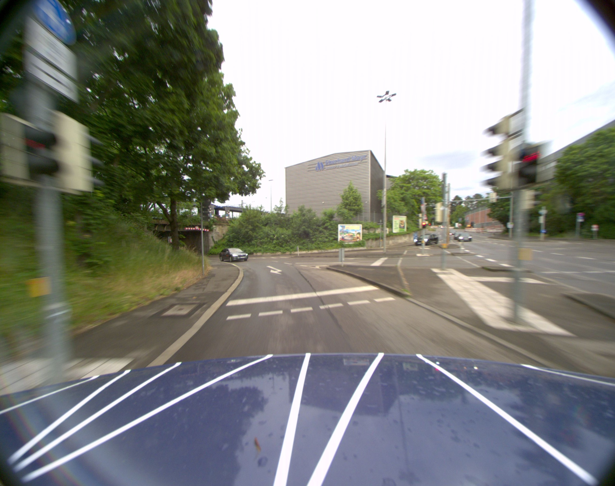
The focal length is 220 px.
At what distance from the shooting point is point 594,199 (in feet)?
95.0

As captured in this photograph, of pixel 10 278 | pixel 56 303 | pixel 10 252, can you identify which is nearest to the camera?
pixel 56 303

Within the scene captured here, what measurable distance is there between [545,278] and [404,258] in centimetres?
967

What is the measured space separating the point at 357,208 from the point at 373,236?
5.25 metres

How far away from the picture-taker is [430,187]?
46.6 metres

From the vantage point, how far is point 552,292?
6.09m

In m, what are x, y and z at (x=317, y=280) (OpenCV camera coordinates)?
(0.38, 1.60, 9.73)

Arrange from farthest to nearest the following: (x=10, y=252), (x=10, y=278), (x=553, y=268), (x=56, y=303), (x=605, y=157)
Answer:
(x=605, y=157), (x=553, y=268), (x=10, y=252), (x=10, y=278), (x=56, y=303)

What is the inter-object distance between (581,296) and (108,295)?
12.2 meters

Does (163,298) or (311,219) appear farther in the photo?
(311,219)

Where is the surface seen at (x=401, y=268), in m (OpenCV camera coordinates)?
(5.28, 1.33, 12.33)

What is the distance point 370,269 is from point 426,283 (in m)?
4.47

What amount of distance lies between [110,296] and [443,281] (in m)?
10.4

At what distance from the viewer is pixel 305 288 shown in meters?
8.31

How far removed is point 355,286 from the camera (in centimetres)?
809

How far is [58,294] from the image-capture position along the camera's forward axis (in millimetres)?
4542

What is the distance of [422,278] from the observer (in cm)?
915

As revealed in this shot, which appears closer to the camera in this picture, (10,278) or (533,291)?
(10,278)

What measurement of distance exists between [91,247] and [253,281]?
218 inches

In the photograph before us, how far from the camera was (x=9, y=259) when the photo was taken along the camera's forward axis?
496 cm

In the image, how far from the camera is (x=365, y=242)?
109 ft

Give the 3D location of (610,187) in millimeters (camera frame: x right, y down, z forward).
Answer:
(38270, -7333, 27403)

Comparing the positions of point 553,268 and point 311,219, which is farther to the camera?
point 311,219
